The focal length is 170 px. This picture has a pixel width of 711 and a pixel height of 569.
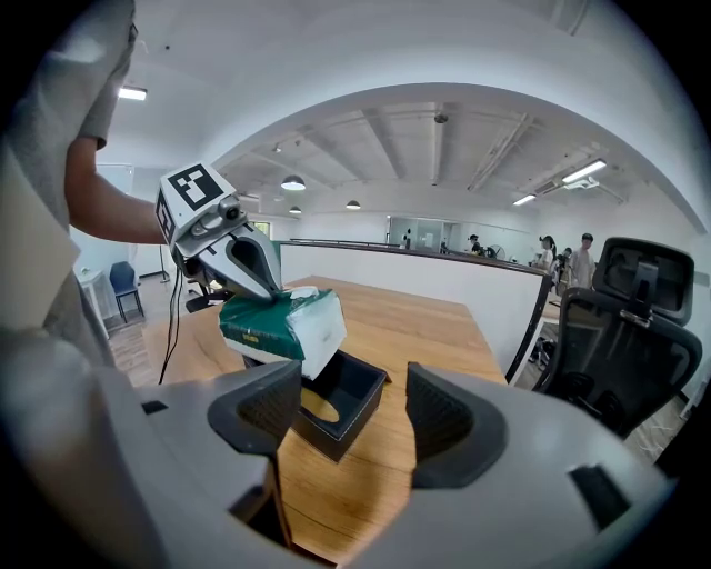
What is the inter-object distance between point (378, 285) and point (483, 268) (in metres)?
0.632

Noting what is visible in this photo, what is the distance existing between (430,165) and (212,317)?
6.158 meters

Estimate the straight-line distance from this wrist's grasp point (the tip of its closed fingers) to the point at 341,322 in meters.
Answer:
0.112

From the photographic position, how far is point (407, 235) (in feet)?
20.670

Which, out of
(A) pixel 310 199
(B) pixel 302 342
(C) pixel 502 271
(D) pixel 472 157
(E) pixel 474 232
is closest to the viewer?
(B) pixel 302 342

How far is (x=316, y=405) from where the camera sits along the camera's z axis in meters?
0.268

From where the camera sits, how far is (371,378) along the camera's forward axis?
25.4 cm

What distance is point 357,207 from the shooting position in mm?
6287

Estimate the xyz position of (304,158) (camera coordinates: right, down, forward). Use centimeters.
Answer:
(-157.0, -369.7, 428.9)

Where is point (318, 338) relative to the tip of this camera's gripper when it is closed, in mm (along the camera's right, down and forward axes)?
(-35, 10, 69)

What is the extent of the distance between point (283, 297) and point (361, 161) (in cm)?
592.7

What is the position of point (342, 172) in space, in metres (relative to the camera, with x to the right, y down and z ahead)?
(-0.510, -3.845, 5.360)

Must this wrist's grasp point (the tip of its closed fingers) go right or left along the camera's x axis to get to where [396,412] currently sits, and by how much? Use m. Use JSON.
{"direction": "right", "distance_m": 0.079}

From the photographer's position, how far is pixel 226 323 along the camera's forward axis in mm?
176

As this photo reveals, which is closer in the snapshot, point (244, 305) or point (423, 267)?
point (244, 305)

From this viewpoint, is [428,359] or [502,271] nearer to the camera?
[428,359]

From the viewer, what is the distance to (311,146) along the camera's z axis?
3.682 m

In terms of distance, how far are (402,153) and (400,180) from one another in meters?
1.630

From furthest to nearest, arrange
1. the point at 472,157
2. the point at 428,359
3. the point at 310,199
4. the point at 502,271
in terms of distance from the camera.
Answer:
the point at 310,199, the point at 472,157, the point at 502,271, the point at 428,359

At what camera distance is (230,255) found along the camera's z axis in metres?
0.175

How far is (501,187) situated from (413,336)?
22.941ft

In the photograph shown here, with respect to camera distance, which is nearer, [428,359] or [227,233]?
[227,233]

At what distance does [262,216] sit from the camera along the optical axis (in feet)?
19.258

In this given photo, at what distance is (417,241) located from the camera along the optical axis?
6253 mm

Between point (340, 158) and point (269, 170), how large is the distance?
2413 mm

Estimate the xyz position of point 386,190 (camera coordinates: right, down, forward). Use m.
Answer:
(1.127, -3.522, 6.036)

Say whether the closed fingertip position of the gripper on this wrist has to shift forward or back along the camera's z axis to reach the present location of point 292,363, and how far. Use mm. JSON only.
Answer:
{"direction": "back", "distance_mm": 20}
